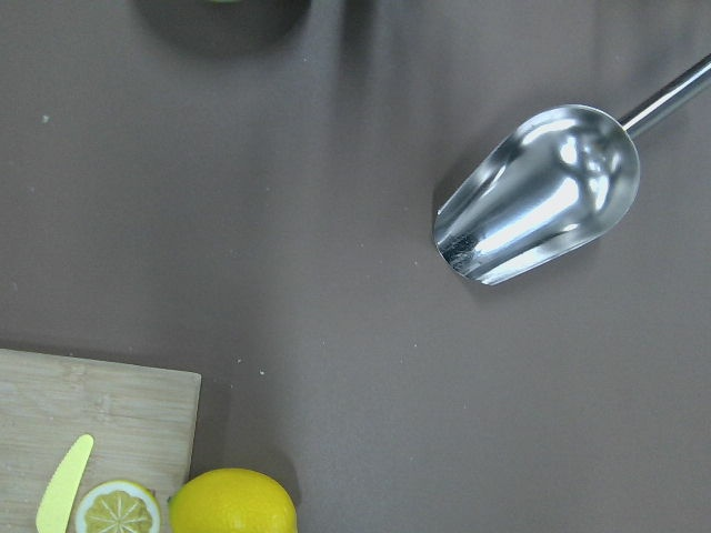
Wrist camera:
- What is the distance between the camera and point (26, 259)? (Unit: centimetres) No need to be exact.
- 38 cm
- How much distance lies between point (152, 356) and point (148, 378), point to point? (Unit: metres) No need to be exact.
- 0.02 m
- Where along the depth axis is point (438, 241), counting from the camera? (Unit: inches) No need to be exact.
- 15 in
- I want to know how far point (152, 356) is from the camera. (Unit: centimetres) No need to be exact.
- 39 cm
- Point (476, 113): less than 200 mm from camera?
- no
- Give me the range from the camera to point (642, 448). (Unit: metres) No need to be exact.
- 0.41 m
